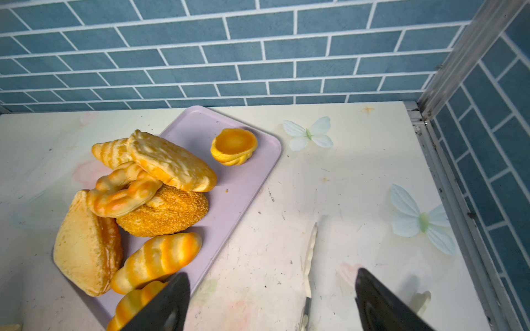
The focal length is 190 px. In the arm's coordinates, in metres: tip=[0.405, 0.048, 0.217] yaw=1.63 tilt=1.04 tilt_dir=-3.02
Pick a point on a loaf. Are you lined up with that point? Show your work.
Loaf: at (171, 213)
Going straight down, the gripper lands at: (283, 293)
Gap right in the picture ≈ -0.168 m
Gap up in the picture ≈ 0.101 m
Picture right, in the arm's axes = (cos(yaw), sin(yaw)) = (cos(1.63), sin(1.63)) = (-0.059, 0.998)
Picture up, in the arm's axes = (-sin(yaw), cos(yaw)) = (-0.998, -0.059)
Move = gap right * picture right + gap up * picture up = -0.168 * (-0.059, 0.998) + 0.101 * (-0.998, -0.059) = (-0.091, -0.174) m
Target = tip + move = (0.405, 0.048) + (-0.091, -0.174) = (0.314, -0.126) m
Distance to move = sqrt((-0.091)^2 + (-0.174)^2) = 0.196 m
Lined up (within 0.02 m)? 0.196 >= 0.02, so no
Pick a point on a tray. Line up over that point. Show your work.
Tray: at (235, 200)
Going straight down, the gripper lands at: (283, 293)
Gap right in the picture ≈ -0.080 m
Gap up in the picture ≈ 0.136 m
Picture right, in the arm's axes = (cos(yaw), sin(yaw)) = (cos(1.63), sin(1.63)) = (-0.059, 0.998)
Picture up, in the arm's axes = (-sin(yaw), cos(yaw)) = (-0.998, -0.059)
Move = gap right * picture right + gap up * picture up = -0.080 * (-0.059, 0.998) + 0.136 * (-0.998, -0.059) = (-0.131, -0.088) m
Target = tip + move = (0.405, 0.048) + (-0.131, -0.088) = (0.274, -0.040) m
Distance to move = sqrt((-0.131)^2 + (-0.088)^2) = 0.158 m
Lined up to begin with (within 0.02 m)? 0.158 >= 0.02, so no
